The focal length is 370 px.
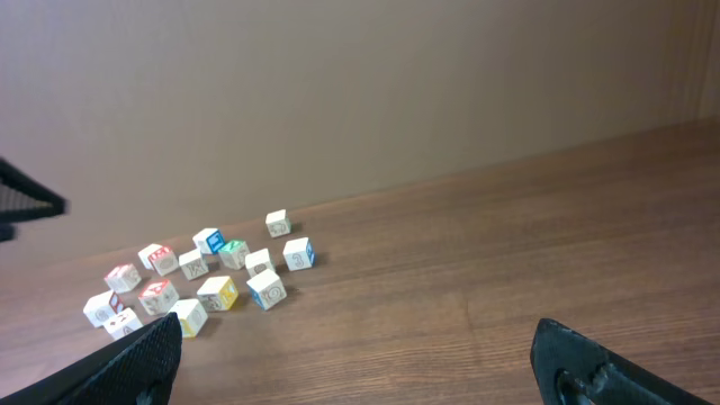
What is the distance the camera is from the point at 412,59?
21.34 inches

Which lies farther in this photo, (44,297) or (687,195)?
(44,297)

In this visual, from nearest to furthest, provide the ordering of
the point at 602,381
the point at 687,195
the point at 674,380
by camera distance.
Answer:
the point at 602,381
the point at 674,380
the point at 687,195

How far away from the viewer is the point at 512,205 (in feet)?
1.573

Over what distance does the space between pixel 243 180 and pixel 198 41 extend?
0.737 feet

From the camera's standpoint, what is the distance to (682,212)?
380 mm

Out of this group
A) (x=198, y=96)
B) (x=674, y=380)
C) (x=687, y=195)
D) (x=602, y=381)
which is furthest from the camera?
(x=198, y=96)

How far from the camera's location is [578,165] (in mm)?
530

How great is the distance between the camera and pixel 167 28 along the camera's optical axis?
0.523 m

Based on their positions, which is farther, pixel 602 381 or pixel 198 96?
pixel 198 96

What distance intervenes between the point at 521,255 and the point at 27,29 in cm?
73.1

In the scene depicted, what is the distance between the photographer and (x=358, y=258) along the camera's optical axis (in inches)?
17.99

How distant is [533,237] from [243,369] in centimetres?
33.2

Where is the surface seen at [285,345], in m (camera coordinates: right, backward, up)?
(-0.069, -0.354, -0.140)

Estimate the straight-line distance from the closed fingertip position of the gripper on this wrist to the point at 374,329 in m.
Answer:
0.265

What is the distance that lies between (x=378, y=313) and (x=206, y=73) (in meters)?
0.437

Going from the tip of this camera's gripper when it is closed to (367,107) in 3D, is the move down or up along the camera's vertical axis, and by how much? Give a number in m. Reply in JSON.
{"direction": "up", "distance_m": 0.183}

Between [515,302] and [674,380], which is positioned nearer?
[674,380]

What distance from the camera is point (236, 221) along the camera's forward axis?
2.171 feet

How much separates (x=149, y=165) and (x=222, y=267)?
0.792ft

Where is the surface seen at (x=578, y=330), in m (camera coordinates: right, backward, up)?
(0.177, -0.287, -0.102)

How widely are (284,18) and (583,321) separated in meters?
0.511

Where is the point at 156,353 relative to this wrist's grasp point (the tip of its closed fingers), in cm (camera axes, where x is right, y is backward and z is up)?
(-4.6, 1.1, 0.0)

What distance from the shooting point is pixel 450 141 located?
59.6 cm

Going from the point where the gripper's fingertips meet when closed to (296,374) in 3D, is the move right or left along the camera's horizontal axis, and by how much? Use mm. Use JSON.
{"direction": "left", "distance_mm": 53}

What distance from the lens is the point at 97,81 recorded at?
0.556 metres

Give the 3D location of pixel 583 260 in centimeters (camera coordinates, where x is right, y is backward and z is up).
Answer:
(22.2, -35.5, -5.8)
